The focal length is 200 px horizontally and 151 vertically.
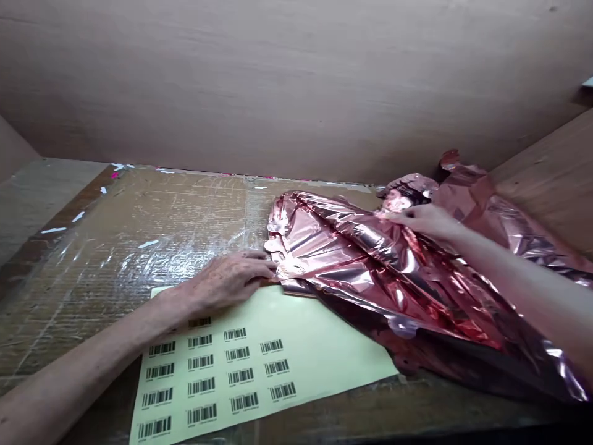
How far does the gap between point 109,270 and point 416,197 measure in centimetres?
66.5

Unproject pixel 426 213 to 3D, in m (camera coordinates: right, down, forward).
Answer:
(0.220, -0.020, 0.386)

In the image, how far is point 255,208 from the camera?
433 mm

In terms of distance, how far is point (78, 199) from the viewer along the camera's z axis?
323mm

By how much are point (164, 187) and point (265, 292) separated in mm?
370

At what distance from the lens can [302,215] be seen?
419 mm

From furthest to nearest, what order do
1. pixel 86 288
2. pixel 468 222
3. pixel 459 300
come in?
pixel 468 222, pixel 459 300, pixel 86 288

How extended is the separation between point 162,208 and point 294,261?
0.969 feet

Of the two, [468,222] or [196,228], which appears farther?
[468,222]

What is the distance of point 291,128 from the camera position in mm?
474

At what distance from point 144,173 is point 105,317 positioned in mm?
395

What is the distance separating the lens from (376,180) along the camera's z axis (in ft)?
2.097

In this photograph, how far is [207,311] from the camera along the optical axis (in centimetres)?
20.6

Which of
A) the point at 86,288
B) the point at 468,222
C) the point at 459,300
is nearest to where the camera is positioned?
the point at 86,288

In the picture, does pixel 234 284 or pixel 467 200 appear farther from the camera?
pixel 467 200

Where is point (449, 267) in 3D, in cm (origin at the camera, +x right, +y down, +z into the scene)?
(24.4, 9.9, 36.6)

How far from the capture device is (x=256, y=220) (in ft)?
1.330

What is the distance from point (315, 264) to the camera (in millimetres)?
345

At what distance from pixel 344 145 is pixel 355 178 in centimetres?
13.5

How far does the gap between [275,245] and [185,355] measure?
227 mm

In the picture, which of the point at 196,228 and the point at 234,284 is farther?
the point at 196,228

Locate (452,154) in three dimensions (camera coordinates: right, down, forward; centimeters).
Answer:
(38.6, -22.8, 57.6)

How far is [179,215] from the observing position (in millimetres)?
356
